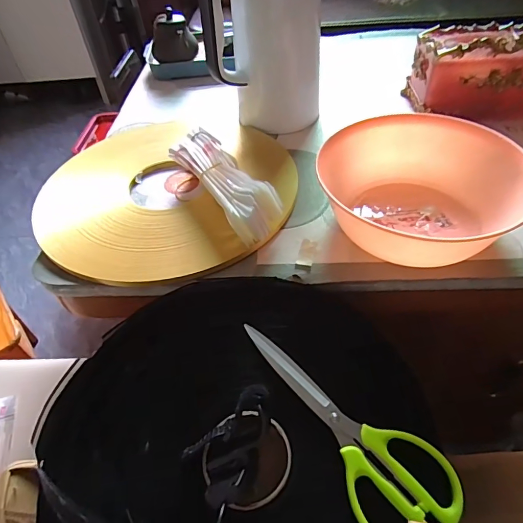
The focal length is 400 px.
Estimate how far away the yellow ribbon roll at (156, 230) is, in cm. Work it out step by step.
Opposite edges: (30, 220), (298, 179)
Real size ~ 40.4 cm
Apparent size = sqrt((298 - 30)**2 + (220 - 179)**2) = 271 px
Depth = focal length * real size / apparent size = 400 * 40.4 / 271 = 59.6 cm
